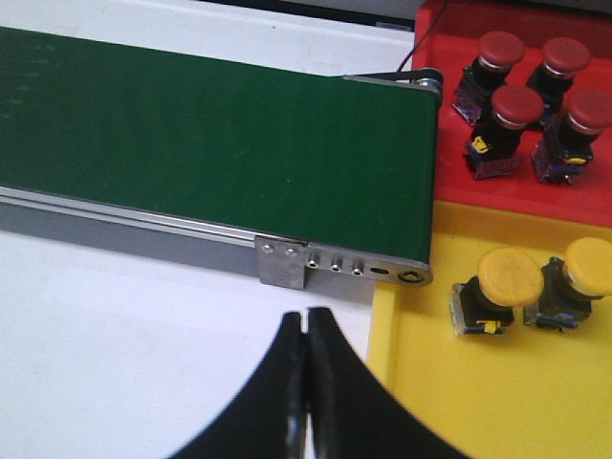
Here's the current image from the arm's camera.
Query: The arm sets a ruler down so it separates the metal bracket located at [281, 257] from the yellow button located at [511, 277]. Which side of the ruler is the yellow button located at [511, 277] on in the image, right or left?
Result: Right
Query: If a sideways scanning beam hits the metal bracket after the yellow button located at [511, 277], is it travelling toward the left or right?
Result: Left
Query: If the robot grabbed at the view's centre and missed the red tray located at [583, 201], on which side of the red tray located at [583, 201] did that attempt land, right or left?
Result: Left
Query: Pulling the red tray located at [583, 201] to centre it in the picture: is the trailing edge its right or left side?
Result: Right
